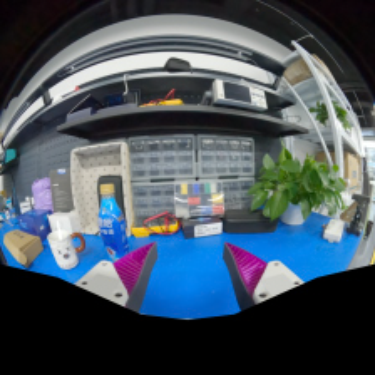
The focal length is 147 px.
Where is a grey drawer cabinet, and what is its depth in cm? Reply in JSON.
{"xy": [190, 164], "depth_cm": 59.8}
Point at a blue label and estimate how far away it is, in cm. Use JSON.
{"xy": [111, 223], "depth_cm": 24.4}
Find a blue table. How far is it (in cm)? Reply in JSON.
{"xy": [188, 268], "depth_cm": 31.9}
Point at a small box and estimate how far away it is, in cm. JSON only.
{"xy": [200, 204], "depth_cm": 56.2}
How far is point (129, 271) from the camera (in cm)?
8.9
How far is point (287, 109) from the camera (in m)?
0.776
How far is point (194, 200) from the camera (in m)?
0.563
